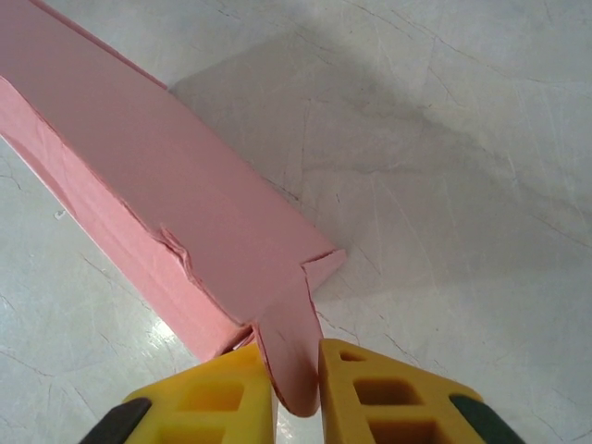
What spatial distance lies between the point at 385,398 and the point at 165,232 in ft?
0.200

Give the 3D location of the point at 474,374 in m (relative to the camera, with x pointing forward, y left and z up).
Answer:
(0.185, -0.094, -0.078)

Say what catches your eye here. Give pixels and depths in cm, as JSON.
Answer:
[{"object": "paper box", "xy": [157, 194], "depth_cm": 9.7}]

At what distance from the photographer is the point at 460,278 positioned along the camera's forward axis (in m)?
0.189

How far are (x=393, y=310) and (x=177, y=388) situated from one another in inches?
5.87

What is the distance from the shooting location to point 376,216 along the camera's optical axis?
0.199 meters

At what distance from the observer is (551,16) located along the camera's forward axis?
18.8 centimetres

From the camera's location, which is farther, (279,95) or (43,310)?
(43,310)

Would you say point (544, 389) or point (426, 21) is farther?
point (426, 21)

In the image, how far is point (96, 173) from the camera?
9.0cm

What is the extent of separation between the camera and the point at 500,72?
7.52 inches

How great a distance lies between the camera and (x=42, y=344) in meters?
0.236

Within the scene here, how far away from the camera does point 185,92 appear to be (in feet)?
0.744

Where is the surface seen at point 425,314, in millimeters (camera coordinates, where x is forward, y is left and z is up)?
(191, -71, -48)

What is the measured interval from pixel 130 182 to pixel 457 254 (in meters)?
0.163

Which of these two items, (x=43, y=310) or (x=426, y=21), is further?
(x=43, y=310)

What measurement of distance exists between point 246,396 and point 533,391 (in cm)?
18.0

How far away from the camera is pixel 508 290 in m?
0.184
